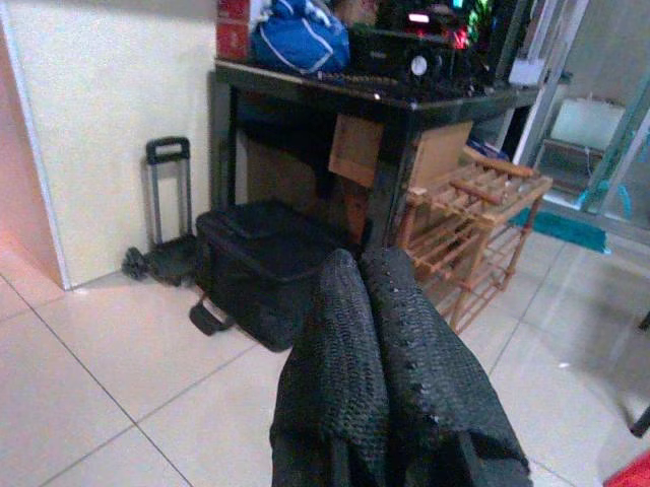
Depth of the point at x=132, y=456 from the viewer?
[A] 79 centimeters
[B] 45 centimeters
[C] 14 centimeters
[D] 25 centimeters
[A]
Does the point at x=614, y=432 or the point at x=523, y=176 sit farther from the camera?
[A] the point at x=614, y=432
[B] the point at x=523, y=176
[B]
Tell me the distance from the viewpoint to the point at x=475, y=364.
[A] 7 centimeters
[B] 2 centimeters
[C] 1 centimeter
[D] 4 centimeters
[A]
How do the point at x=18, y=262 and the point at x=634, y=402 compare, which is closer to the camera?
[A] the point at x=634, y=402
[B] the point at x=18, y=262
[A]
